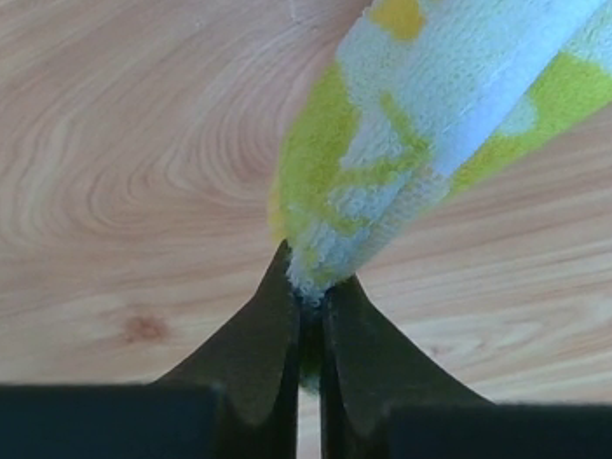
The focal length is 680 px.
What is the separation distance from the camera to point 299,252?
131mm

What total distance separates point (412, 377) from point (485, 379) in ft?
0.531

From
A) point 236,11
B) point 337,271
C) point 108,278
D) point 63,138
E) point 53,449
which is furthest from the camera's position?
point 108,278

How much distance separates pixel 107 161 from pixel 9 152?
1.27 inches

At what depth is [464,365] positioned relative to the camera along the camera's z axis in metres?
0.231

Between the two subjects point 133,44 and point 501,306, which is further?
point 501,306

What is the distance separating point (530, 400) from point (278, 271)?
0.483 ft

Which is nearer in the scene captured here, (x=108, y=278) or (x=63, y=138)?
(x=63, y=138)

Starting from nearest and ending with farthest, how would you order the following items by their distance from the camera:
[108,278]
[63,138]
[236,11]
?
1. [236,11]
2. [63,138]
3. [108,278]

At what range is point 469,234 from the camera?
20.5 cm

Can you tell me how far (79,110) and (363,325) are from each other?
0.448 ft

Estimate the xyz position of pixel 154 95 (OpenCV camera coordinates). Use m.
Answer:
(-0.044, -0.039, 0.196)

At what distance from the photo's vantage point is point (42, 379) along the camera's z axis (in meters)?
0.263

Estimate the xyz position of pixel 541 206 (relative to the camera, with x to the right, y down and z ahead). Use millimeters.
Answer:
(69, -7, 197)

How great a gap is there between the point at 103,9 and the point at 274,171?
67mm

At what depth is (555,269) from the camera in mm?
207

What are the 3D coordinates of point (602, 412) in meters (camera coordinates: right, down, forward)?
(0.015, 0.009, 0.034)

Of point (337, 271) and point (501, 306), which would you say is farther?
point (501, 306)

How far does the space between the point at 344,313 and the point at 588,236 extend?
4.83 inches

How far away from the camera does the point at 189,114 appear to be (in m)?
0.198

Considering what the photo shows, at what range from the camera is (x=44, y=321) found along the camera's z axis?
0.248m

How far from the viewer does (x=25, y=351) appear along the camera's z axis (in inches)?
10.12

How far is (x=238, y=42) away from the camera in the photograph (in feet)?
0.605
